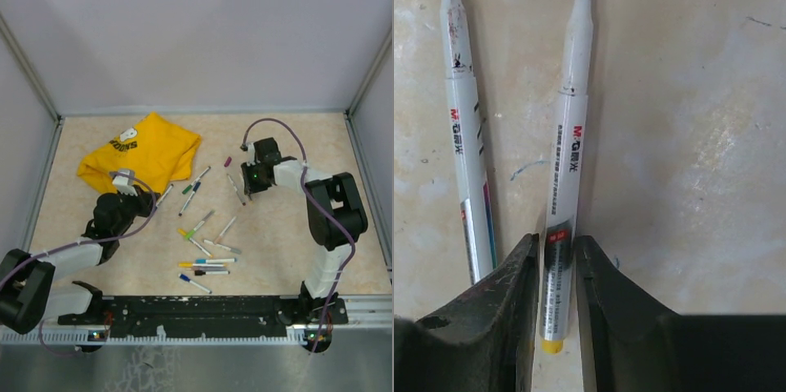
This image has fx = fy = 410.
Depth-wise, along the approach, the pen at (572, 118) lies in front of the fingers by 2.0 centimeters.
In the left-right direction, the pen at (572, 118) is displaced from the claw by 0.5 centimeters to the right.
